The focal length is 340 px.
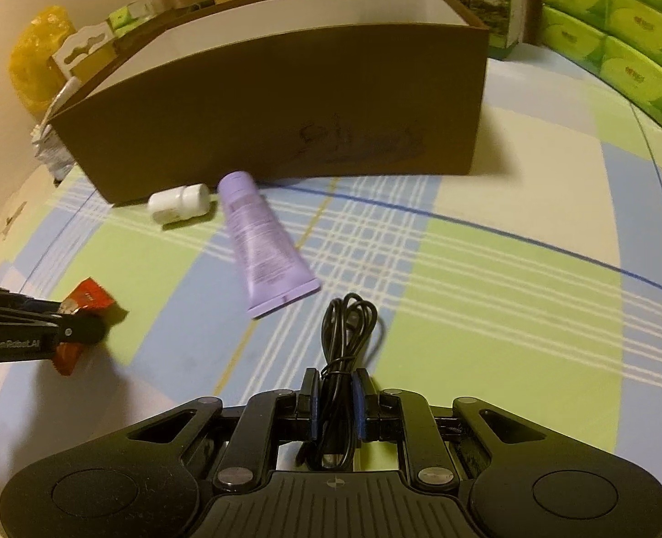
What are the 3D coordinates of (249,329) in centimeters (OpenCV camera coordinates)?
(-4.7, 3.4, 19.1)

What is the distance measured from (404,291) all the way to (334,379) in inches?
3.18

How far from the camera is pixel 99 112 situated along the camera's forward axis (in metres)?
0.196

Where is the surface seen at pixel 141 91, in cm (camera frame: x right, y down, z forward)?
(-13.0, -12.5, 18.6)

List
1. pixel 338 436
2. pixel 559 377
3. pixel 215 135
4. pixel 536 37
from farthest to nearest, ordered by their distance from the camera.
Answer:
pixel 536 37
pixel 215 135
pixel 559 377
pixel 338 436

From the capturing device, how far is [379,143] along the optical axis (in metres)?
0.221

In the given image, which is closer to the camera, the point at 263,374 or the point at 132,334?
the point at 263,374

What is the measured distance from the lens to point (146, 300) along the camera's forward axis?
0.215 m

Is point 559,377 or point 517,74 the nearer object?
point 559,377

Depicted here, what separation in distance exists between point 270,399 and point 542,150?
0.289 meters

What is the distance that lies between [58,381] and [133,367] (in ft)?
0.270

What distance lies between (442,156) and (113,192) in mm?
289

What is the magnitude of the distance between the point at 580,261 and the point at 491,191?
0.267 feet

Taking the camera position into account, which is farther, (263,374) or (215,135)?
(215,135)

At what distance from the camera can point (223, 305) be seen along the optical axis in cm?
20.3

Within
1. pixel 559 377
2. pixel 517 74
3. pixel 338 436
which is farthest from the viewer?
pixel 517 74

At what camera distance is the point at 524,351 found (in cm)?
15.7

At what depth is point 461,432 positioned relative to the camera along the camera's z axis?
78 mm

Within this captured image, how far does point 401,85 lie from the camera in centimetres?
18.1

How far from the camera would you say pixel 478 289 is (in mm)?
184

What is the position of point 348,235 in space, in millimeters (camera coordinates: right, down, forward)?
(11, -22, 221)

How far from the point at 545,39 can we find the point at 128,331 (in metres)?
0.672

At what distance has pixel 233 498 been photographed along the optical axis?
0.155 feet
